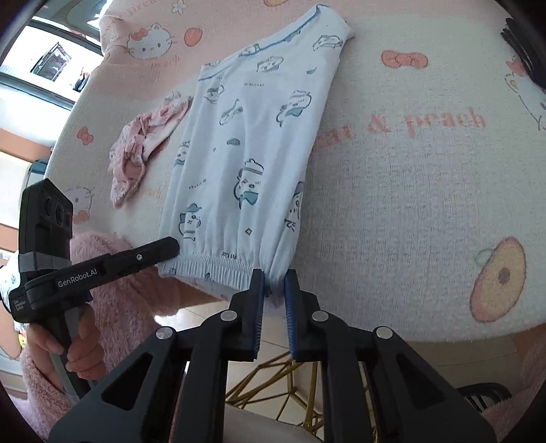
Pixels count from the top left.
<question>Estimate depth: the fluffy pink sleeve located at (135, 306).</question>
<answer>Approximately 26.0cm</answer>
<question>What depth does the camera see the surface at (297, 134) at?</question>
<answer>Approximately 14.7cm</answer>
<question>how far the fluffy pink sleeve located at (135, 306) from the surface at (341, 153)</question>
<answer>Approximately 34.2cm</answer>
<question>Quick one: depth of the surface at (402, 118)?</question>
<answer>Approximately 13.0cm</answer>
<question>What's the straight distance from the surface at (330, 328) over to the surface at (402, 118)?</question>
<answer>Approximately 16.1cm</answer>
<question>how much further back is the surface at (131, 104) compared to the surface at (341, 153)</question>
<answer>Approximately 26.7cm</answer>
